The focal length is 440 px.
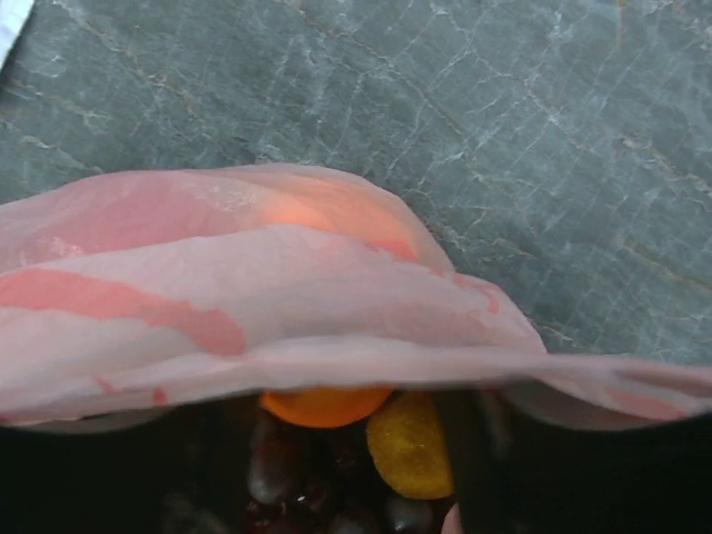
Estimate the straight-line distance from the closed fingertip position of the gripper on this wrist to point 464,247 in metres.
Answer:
0.075

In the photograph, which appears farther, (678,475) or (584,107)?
(584,107)

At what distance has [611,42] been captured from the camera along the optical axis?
0.184 meters

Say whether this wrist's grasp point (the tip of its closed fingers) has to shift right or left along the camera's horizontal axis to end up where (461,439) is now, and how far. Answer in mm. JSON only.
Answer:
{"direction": "right", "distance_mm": 28}

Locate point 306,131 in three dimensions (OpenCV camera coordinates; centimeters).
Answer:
(-2.1, -6.1, 19.5)

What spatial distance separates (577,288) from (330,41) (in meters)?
0.155

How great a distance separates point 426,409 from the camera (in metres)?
0.138

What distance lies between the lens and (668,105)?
0.185 meters

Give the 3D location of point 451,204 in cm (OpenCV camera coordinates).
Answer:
(4.3, -2.8, 19.4)

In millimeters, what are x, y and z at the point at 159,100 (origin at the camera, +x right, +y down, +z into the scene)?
(-89, -77, 198)

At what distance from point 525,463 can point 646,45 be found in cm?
19.7

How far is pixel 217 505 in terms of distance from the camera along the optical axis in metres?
0.095

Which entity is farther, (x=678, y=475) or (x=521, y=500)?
(x=521, y=500)

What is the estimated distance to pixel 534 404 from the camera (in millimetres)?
76

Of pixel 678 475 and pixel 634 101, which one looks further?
pixel 634 101

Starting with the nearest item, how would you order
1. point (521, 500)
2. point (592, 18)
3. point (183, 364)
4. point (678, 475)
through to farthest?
point (678, 475)
point (521, 500)
point (183, 364)
point (592, 18)

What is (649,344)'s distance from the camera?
0.193m

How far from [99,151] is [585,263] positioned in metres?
0.228

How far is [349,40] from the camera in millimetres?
191

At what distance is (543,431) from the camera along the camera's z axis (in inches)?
2.43

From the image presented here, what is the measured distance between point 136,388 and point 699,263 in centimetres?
22.2

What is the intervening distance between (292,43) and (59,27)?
0.109 meters

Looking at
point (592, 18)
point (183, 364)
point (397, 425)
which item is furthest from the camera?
point (592, 18)

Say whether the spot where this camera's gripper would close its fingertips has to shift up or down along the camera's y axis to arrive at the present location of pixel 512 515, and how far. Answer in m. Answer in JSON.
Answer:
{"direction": "down", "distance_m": 0.022}

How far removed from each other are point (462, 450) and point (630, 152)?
6.14 inches

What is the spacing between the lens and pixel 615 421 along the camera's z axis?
62 millimetres

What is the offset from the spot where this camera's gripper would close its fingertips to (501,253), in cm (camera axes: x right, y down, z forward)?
(6.8, -2.7, 4.5)
